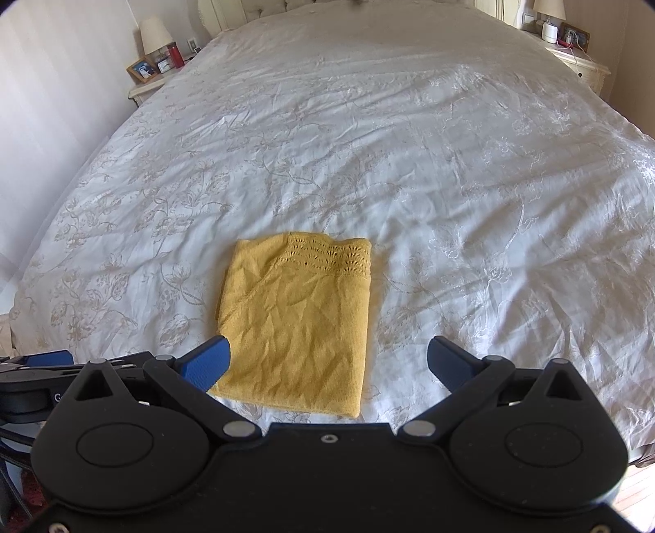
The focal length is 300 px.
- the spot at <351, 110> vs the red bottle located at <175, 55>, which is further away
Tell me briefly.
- Looks like the red bottle located at <175, 55>.
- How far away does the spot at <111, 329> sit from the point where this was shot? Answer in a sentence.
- I'd estimate 408 millimetres.
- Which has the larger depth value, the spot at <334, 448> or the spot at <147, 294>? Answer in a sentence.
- I'd go with the spot at <147, 294>.
